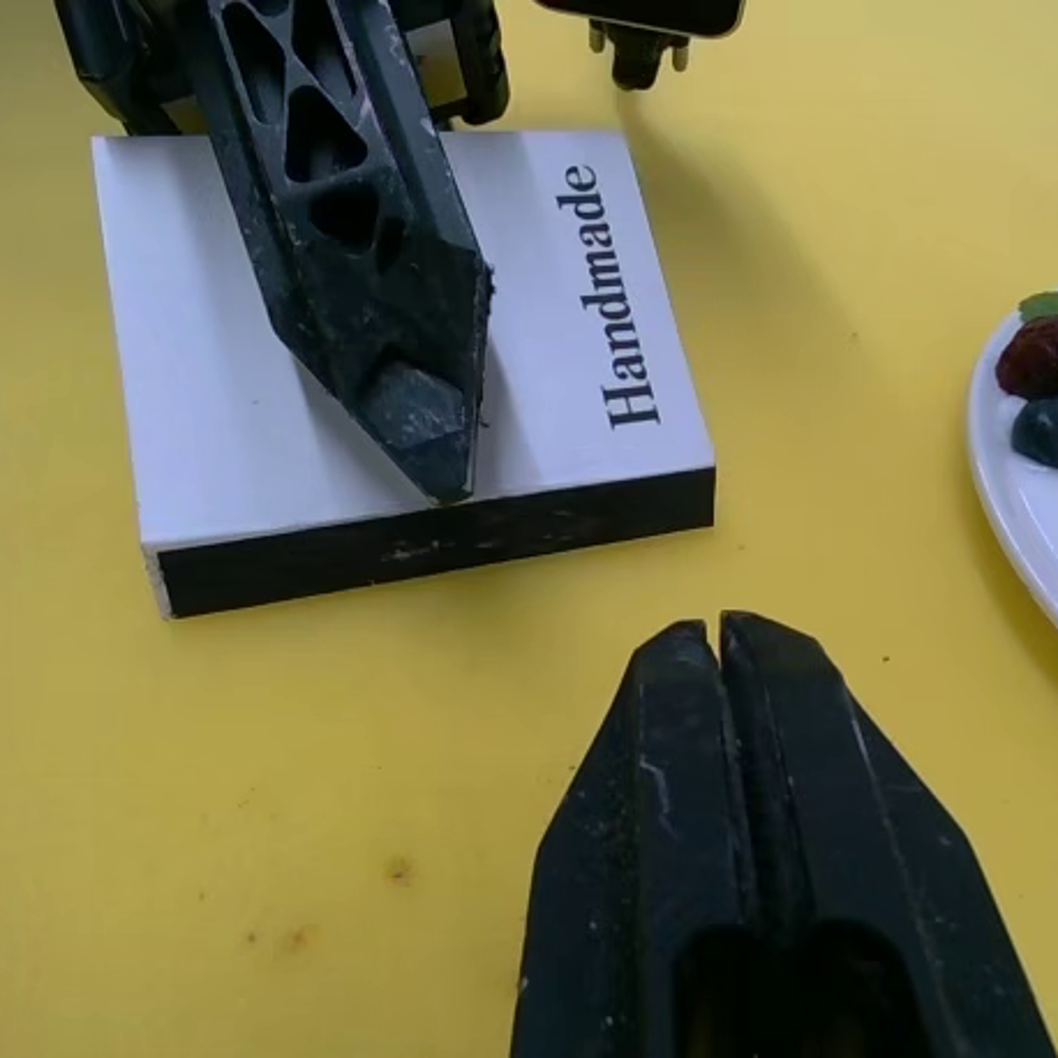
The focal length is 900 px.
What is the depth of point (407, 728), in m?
0.122
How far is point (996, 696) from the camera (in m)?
0.144
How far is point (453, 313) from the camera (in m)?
0.113
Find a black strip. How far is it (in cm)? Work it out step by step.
Location: (396, 548)
Endpoints: (164, 585), (712, 498)
Apparent size = √((712 − 164)² + (585 − 498)²) = 555 px
Real size ≈ 8.1 cm
Distance from the camera = focal length × real size ÷ apparent size = 900 × 8.1 ÷ 555 = 13.1 cm
